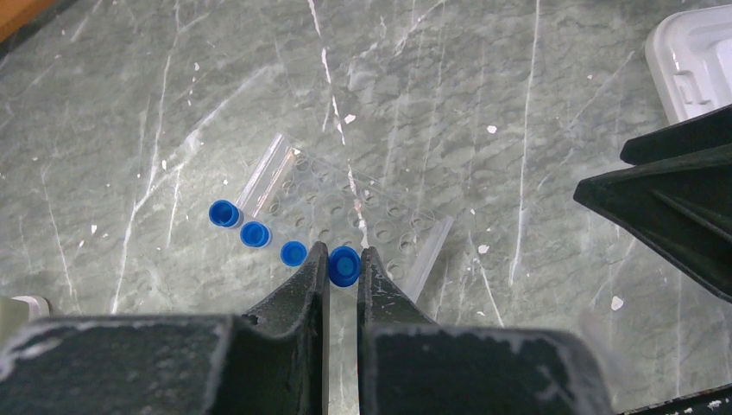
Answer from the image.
Now find how far the point at [501, 230] is from the point at [120, 89]. I need it in centimeters. A rough figure will do. Tell me briefly. Straight line: 31 cm.
please estimate depth for the point at [656, 283]
I need it in centimeters. A rough figure will do. Tell me briefly. 28 cm from the camera.
Depth reading at the point at [659, 170]? I need it in centimeters. A rough figure will do. Tell me briefly. Depth: 16 cm.
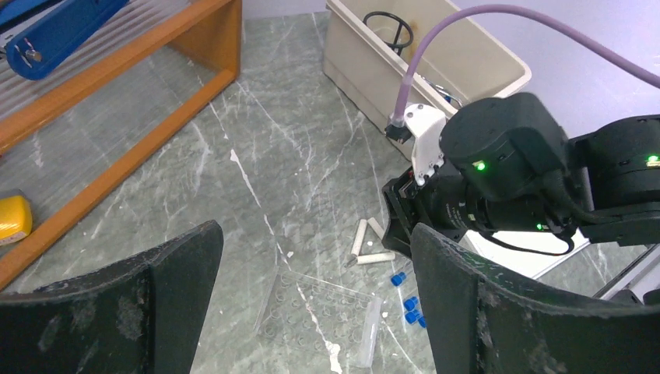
Now find how far the point at [641, 346] is from the point at [104, 101]. I need it in centimeters. A rough figure will do. Tell me briefly. Straight line: 58 cm.
please estimate depth for the point at [114, 231]
I need it in centimeters. A rough figure will do. Tell me briefly. 39 cm from the camera.
Depth reading at the point at [373, 320]? I need it in centimeters. A rough figure will do. Tell me briefly. Depth: 41 cm.
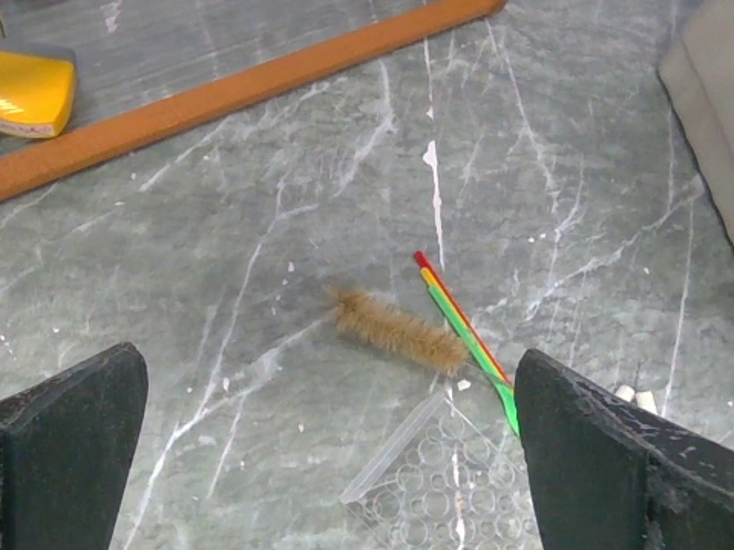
Now find how far the point at [622, 412] is from the point at [668, 245]. I need it in centimeters. A rough figure will do. Tell me briefly. Straight line: 44 cm.
please estimate depth for the point at [622, 412]
I need it in centimeters. A rough figure will do. Tell me briefly. 11 cm from the camera.
Depth reading at the point at [668, 245]? I need it in centimeters. A rough figure will do. Tell me briefly. Depth: 50 cm.
